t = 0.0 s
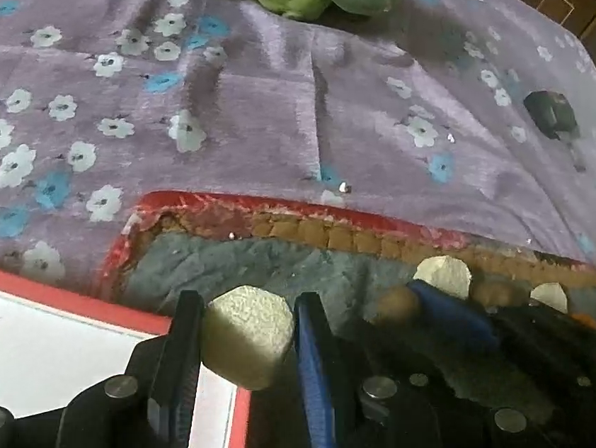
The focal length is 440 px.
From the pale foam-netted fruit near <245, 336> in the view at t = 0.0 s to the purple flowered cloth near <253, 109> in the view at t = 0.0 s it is 183 millimeters.
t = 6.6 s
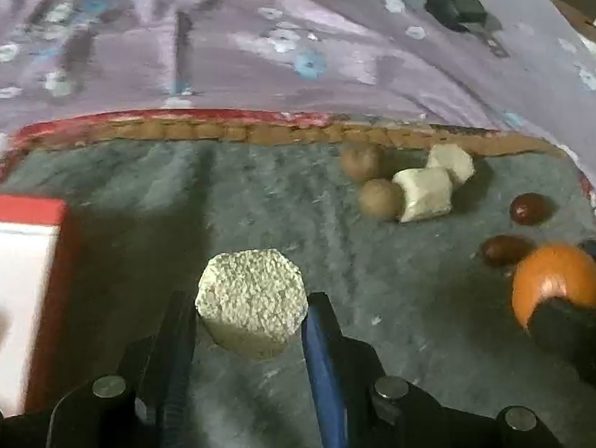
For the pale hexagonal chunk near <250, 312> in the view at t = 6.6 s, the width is 29 millimeters.
